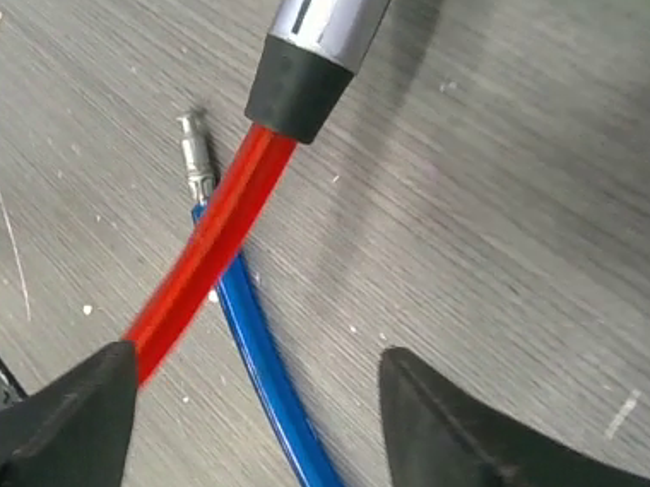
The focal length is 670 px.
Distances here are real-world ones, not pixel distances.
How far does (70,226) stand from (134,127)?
0.270 feet

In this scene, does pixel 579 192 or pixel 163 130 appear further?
pixel 163 130

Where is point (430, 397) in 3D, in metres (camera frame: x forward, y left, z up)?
(0.111, -0.017, -0.025)

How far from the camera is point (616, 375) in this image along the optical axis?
0.18 metres

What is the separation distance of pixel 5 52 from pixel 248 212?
8.96 inches

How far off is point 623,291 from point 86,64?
0.23 m

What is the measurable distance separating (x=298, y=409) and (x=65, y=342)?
0.18 meters

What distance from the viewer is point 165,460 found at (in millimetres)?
330

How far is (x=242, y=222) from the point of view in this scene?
0.17 meters

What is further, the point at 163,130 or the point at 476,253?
the point at 163,130

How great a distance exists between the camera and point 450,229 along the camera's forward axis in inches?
7.78

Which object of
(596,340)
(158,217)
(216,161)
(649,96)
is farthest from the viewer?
(158,217)

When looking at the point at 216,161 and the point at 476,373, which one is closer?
the point at 476,373

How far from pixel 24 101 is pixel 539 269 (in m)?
0.27

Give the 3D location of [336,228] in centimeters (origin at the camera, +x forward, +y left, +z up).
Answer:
(22.4, -0.3, 0.5)

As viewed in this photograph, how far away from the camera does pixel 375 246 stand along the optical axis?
215mm

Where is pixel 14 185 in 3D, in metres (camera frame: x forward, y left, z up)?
(0.358, 0.171, 0.032)

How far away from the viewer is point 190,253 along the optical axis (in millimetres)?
176

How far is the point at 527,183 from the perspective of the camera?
0.18m

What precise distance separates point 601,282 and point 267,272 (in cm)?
11.7

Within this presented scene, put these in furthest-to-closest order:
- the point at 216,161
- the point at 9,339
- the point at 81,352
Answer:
1. the point at 9,339
2. the point at 81,352
3. the point at 216,161

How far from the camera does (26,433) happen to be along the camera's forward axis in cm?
8.9

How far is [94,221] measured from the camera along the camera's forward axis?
1.037ft
